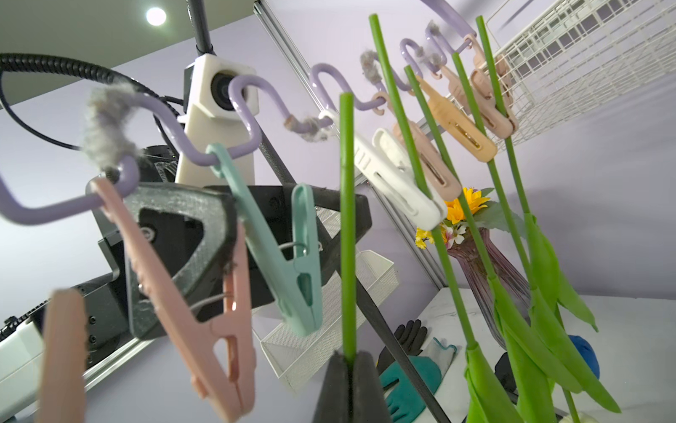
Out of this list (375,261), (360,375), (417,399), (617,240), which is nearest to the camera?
(360,375)

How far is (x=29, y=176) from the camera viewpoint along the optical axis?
1.993ft

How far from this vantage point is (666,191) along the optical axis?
0.344 m

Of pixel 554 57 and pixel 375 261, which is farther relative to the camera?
pixel 375 261

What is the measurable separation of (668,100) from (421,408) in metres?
0.538

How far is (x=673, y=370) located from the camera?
314 mm

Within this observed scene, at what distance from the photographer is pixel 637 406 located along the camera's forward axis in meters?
0.311

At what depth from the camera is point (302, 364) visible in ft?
1.824

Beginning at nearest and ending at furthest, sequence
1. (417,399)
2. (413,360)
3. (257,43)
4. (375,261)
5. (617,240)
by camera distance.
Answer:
(617,240), (417,399), (413,360), (375,261), (257,43)

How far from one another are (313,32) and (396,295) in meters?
0.694

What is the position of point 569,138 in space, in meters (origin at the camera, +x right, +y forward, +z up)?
(0.342, 0.402, 0.100)

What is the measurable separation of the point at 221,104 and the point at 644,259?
58.3cm

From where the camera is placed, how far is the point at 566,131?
0.400 m

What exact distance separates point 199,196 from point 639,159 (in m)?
0.508

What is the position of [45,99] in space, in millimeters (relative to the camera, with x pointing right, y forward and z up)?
(-642, 644, 229)

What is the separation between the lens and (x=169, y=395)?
606 millimetres

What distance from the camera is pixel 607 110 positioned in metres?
0.352

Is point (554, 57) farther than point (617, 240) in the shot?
No

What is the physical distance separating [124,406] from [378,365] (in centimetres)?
53.0

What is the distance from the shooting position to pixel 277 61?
2.688 feet

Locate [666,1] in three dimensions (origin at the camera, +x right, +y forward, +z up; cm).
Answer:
(32.1, 26.1, 19.0)

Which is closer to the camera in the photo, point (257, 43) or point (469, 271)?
point (469, 271)

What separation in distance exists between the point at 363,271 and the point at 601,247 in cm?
46.4
